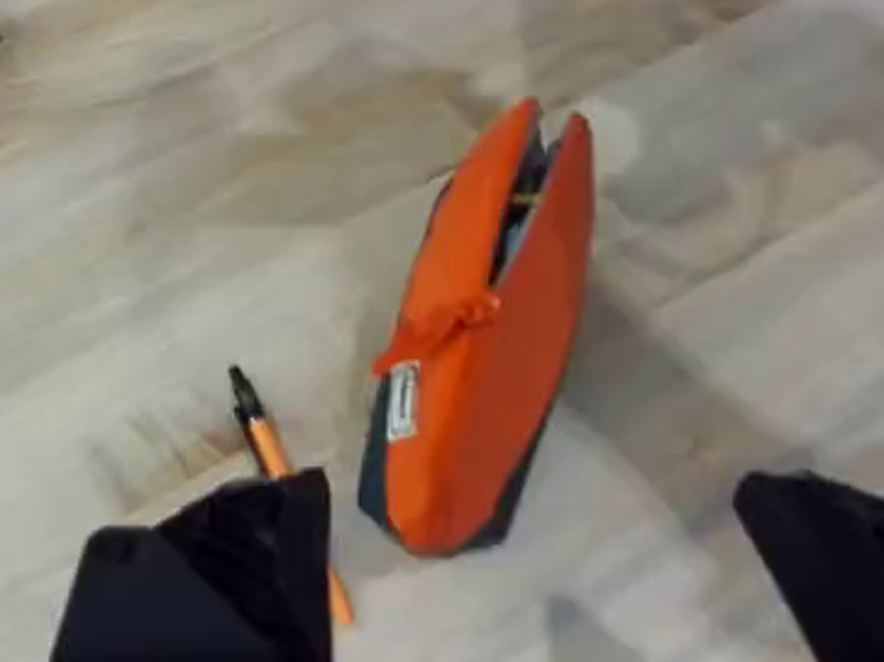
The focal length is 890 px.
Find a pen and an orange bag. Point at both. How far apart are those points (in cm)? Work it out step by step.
Pen: at (257, 428), depth ≈ 44.8 cm
Orange bag: at (470, 367), depth ≈ 37.5 cm
Offset in the image plane ≈ 9.9 cm
Depth offset = 44.8 − 37.5 = 7.3 cm
Total distance = √(offset in the image plane² + depth offset²) = √(9.9² + 7.3²) = 12.3 cm
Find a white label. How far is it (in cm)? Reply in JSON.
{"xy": [404, 372], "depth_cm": 42.0}
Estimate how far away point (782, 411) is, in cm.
46.9
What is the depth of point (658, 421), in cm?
46.5
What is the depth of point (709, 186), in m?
0.52
